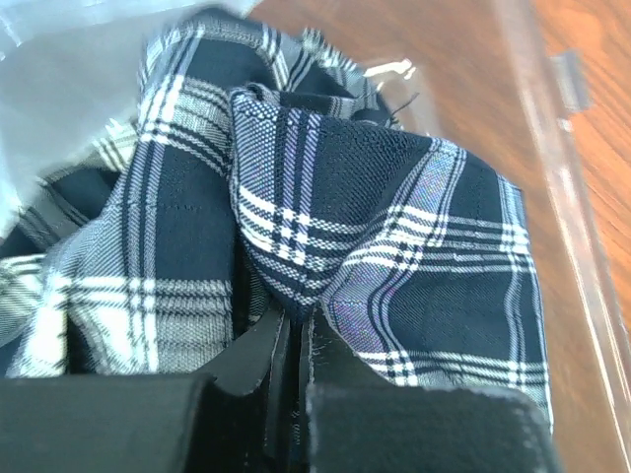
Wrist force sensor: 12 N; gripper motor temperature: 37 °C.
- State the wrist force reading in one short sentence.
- The wrist force reading is 12 N.
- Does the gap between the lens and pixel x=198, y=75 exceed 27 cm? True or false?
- False.
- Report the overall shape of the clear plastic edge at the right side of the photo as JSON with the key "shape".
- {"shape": "long and straight"}
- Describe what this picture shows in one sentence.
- A dark gripper is holding a piece of dark navy and white plaid fabric, with clear plastic and a reddish-brown wooden surface behind it.
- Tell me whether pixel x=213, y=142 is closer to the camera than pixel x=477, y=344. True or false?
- True.
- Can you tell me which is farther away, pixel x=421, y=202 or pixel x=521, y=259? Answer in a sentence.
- Of pixel x=421, y=202 and pixel x=521, y=259, the camera is farther from pixel x=521, y=259.
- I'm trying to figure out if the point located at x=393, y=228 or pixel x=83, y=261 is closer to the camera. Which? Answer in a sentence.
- Between the point located at x=393, y=228 and pixel x=83, y=261, the one closer to the camera is pixel x=83, y=261.
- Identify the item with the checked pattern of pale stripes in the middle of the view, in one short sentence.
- It is a piece of plaid fabric.
